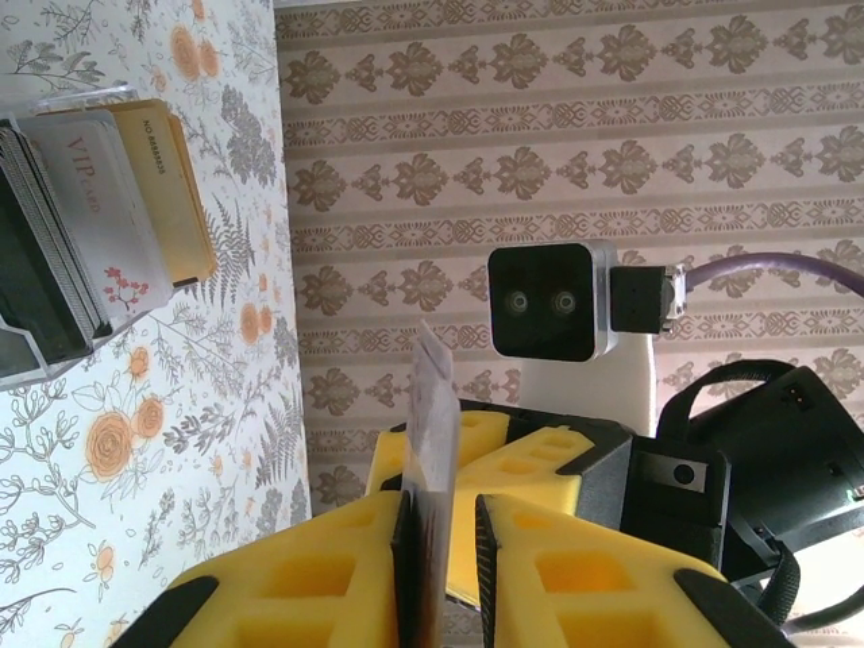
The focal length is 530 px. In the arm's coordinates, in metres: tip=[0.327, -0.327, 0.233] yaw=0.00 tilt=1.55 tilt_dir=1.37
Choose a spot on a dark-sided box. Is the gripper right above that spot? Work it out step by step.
Dark-sided box: at (34, 289)
Spot straight below the gripper: left of the picture
Error right in the picture ~ 0.011 m
Error up in the picture ~ 0.116 m
Picture right, in the arm's axes = (cos(yaw), sin(yaw)) = (cos(0.00), sin(0.00)) = (1.000, 0.000)
Picture up, in the arm's axes = (-sin(yaw), cos(yaw)) = (0.000, 1.000)
Move = error right * picture right + error up * picture up = 0.011 * (1.000, 0.000) + 0.116 * (0.000, 1.000) = (0.011, 0.116) m
Goal = tip + move = (0.327, -0.327) + (0.011, 0.116) = (0.338, -0.211) m
Distance to move = sqrt(0.011**2 + 0.116**2) = 0.117 m
Lined up (within 0.02 m)? 0.117 >= 0.02, so no
